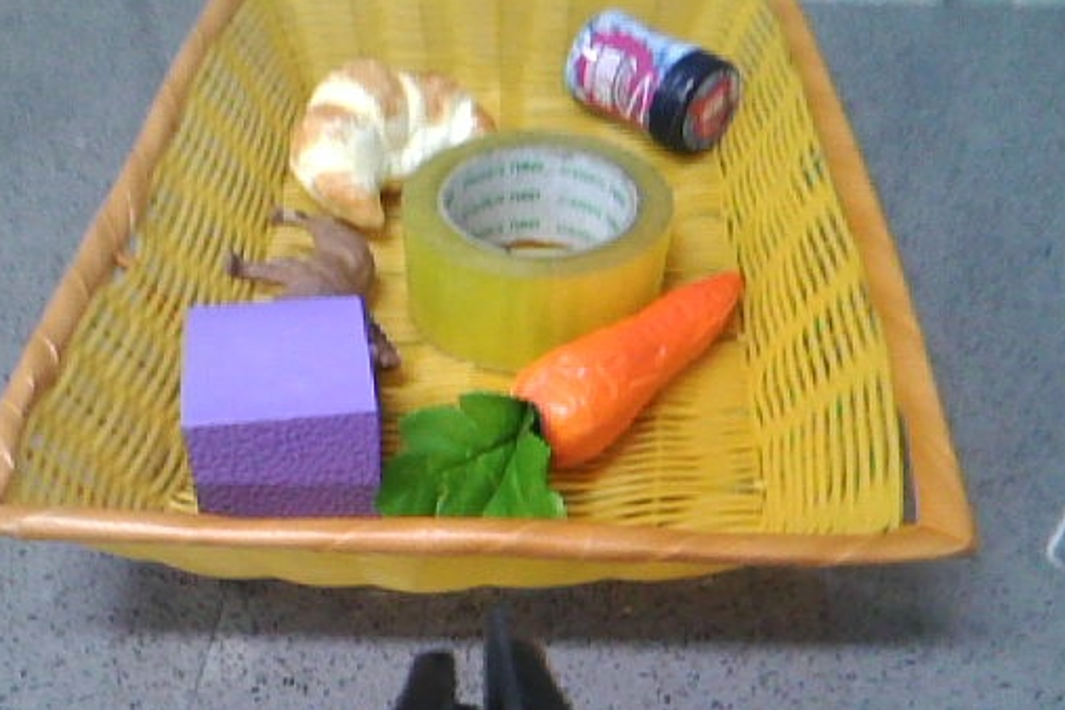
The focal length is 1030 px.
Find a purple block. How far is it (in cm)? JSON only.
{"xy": [282, 431], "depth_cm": 31.8}
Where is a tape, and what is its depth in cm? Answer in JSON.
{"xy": [538, 232], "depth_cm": 47.5}
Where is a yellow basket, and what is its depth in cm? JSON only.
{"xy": [799, 448], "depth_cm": 35.8}
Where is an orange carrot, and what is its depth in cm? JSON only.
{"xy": [589, 385], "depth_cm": 35.6}
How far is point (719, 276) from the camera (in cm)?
42.4
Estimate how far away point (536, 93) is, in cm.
56.0
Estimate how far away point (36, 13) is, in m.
0.676
